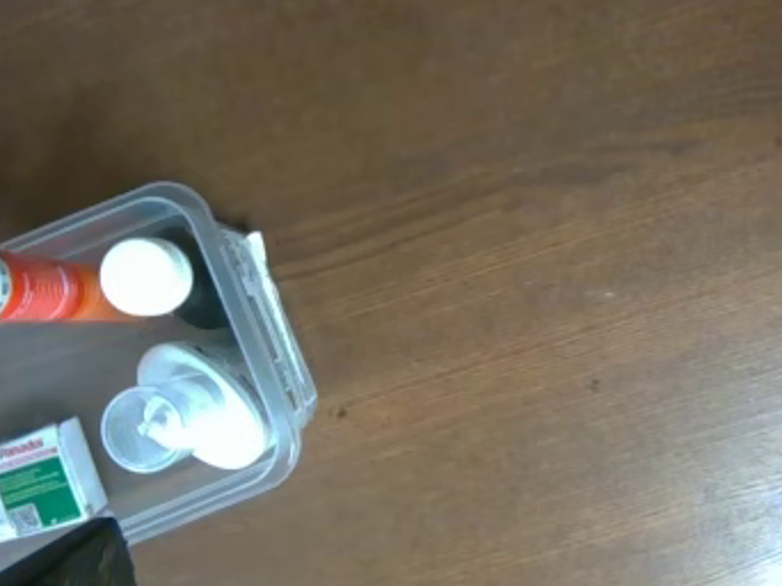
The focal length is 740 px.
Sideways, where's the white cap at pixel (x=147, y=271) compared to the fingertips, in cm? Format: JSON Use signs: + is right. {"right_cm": -11.9}
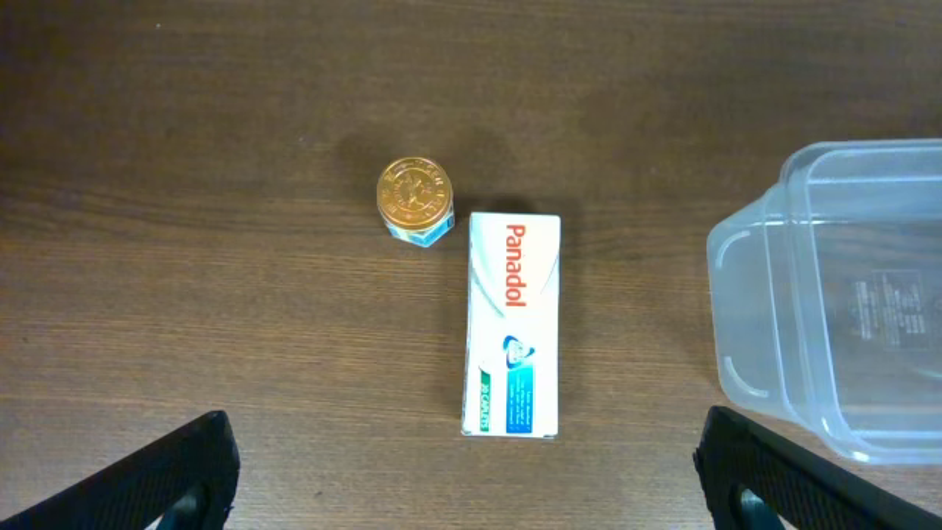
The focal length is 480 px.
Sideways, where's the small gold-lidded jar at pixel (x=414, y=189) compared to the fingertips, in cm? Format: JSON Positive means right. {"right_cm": -3.0}
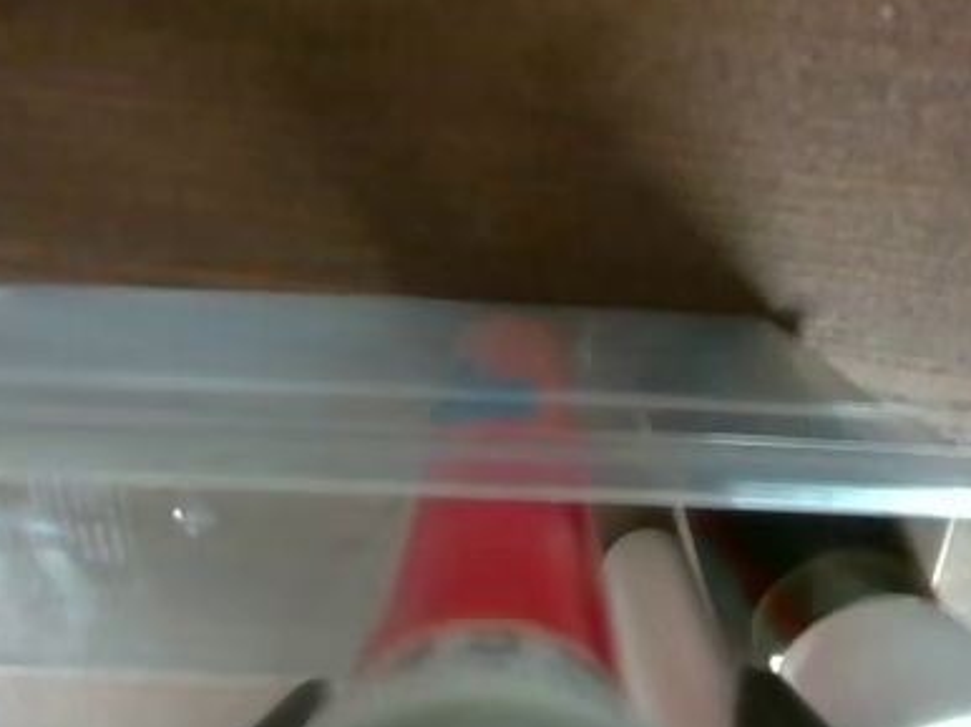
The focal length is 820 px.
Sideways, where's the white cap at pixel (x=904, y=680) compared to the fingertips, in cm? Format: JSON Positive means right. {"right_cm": 4.5}
